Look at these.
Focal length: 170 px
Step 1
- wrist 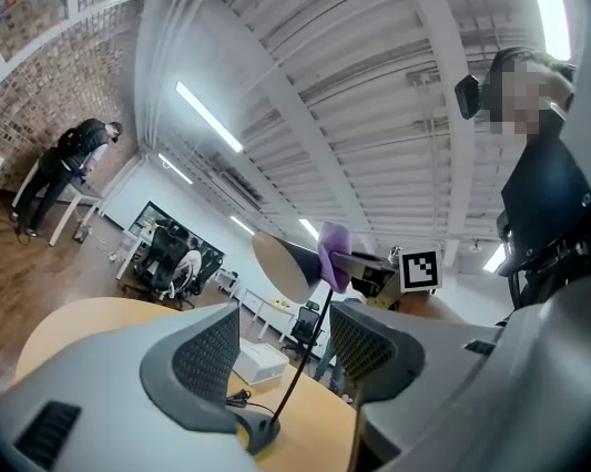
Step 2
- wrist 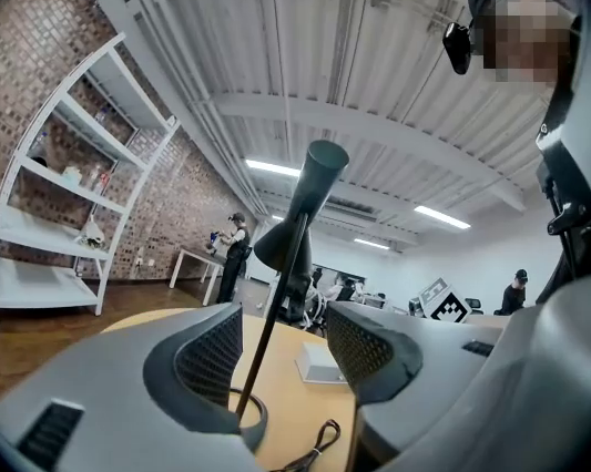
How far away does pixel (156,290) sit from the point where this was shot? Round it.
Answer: 2.0 m
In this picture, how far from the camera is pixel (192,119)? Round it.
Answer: 1.9 m
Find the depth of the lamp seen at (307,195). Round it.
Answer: 0.2 m
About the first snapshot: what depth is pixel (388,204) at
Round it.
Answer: 2.6 m
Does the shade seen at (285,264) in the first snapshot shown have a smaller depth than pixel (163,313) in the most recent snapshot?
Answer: yes
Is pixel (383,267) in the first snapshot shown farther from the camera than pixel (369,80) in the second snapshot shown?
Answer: no
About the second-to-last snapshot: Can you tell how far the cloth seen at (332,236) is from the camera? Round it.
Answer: 0.3 m
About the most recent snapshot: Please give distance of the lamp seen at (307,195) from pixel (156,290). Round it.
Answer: 2.9 m
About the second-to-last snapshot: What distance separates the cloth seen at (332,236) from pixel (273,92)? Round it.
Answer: 1.9 m
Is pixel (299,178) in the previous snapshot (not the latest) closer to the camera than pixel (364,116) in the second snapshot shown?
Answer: no
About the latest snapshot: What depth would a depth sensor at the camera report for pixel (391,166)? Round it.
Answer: 2.4 m
